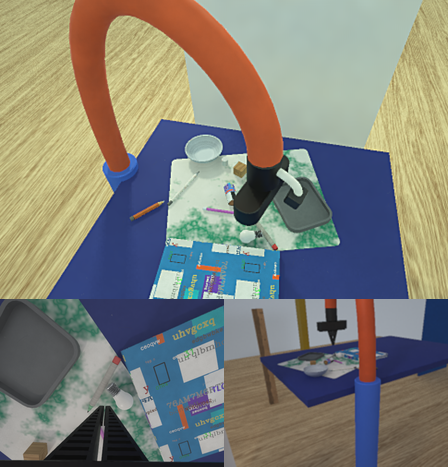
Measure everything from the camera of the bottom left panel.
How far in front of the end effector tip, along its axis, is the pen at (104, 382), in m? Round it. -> 0.06 m
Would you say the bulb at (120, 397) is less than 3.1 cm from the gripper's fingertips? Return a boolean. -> false
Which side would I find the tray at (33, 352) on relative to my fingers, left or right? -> left
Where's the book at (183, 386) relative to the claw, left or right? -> right
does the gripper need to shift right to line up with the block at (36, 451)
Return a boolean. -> false
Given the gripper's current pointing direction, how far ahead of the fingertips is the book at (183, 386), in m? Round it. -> 0.05 m
